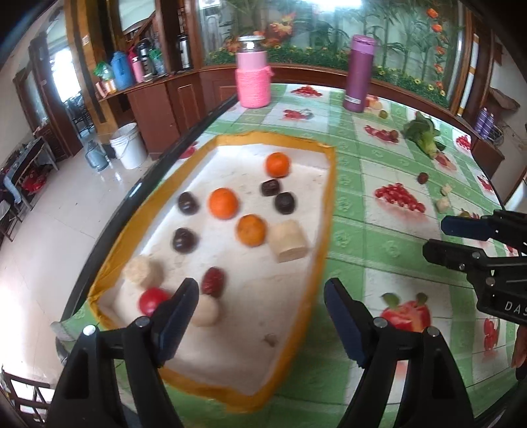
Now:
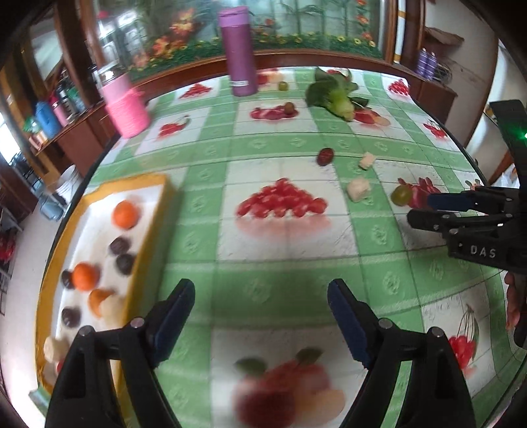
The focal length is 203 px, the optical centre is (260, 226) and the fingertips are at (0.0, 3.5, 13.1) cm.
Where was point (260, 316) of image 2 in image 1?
[394, 265]
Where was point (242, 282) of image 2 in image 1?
[383, 241]
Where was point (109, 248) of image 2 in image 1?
[258, 187]
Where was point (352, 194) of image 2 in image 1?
[440, 207]
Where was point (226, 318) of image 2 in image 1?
[373, 262]
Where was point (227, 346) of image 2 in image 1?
[375, 282]
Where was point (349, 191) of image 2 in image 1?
[438, 204]
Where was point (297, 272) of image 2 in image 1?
[413, 243]
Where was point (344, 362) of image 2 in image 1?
[439, 308]
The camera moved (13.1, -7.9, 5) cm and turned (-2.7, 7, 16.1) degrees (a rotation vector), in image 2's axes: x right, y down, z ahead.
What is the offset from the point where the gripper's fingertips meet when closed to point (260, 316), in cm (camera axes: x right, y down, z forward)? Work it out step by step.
Same point in image 1: (394, 265)
Lens distortion: too large to triangulate
Depth ≈ 15.3 cm
Right of the camera ≈ 0.0 cm
Down from the camera ≈ 7.3 cm
Offset = (right, down, depth) − fingertips = (0.0, 7.3, 15.3) − (0.0, 3.5, 13.1) = (0.0, 3.8, 2.2) cm
Would the fingertips close on that exact spot? no
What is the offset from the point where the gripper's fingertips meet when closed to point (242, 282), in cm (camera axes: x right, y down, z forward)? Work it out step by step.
Same point in image 1: (383, 241)
Lens distortion: too large to triangulate
Depth ≈ 17.0 cm
Right of the camera ≈ -1.5 cm
Down from the camera ≈ 4.9 cm
Offset = (right, down, depth) − fingertips = (-1.5, 4.9, 17.0) − (0.0, 3.5, 13.1) = (-1.5, 1.4, 3.9) cm
Would the fingertips close on that exact spot? no
